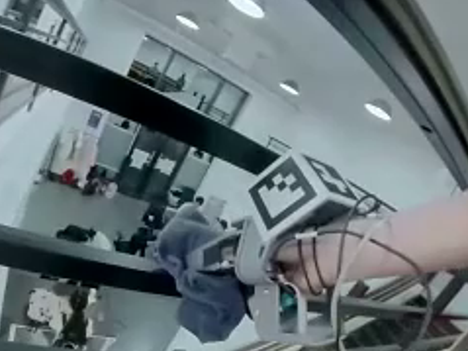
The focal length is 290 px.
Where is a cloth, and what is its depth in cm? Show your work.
Position in the image: (214, 308)
Edges: (176, 213), (221, 340)
Apparent size = sqrt((221 - 176)**2 + (340 - 213)**2) = 135 px
Actual size ~ 16.4 cm
Distance = focal length * actual size / apparent size = 290 * 16.4 / 135 = 35.2 cm
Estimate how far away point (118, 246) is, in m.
5.67
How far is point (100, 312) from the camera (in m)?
3.80
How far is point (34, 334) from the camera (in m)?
3.09
